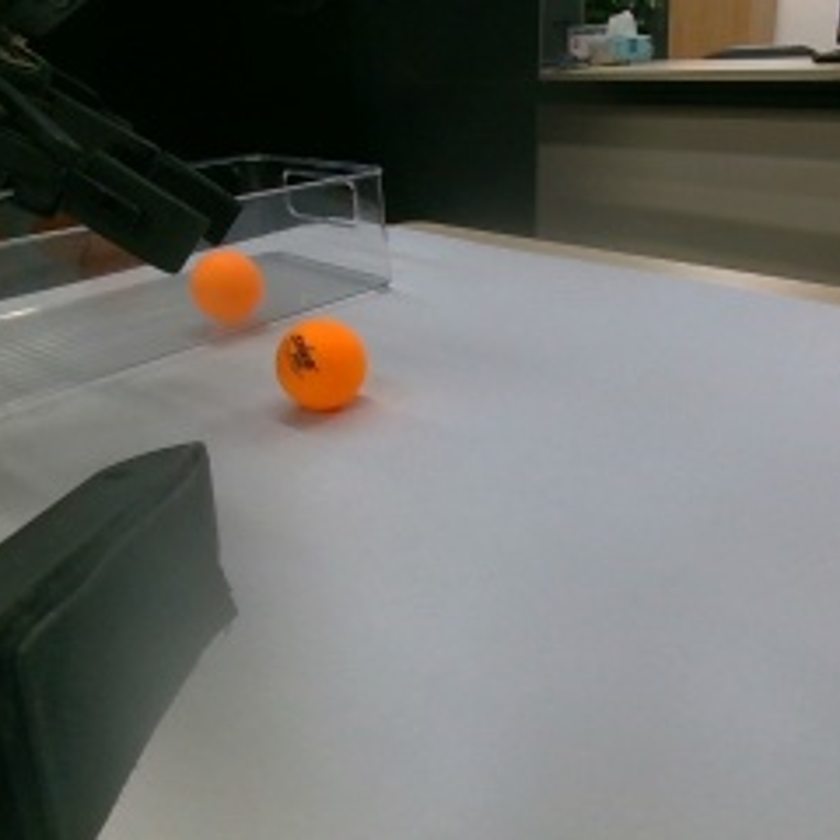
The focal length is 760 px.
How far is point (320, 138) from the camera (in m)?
0.914
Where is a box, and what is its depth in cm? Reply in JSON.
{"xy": [29, 313], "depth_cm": 34.6}
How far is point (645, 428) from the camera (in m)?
0.313
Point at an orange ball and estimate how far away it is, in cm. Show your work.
Location: (323, 348)
Edge pixels: (322, 320), (322, 411)
Apparent size = 411 − 320 = 91 px
True size ≈ 3.9 cm
Depth = focal length × true size / apparent size = 760 × 3.9 / 91 = 32.6 cm
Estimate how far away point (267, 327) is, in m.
0.444
